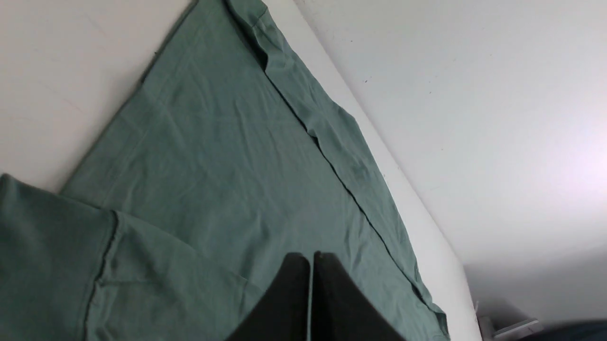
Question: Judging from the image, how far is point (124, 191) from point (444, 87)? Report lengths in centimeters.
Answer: 71 cm

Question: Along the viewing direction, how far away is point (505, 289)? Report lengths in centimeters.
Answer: 129 cm

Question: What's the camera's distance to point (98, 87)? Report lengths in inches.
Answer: 11 in

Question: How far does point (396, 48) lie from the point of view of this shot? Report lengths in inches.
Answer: 31 in

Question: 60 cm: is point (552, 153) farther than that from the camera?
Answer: yes

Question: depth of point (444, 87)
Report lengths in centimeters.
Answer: 83 cm

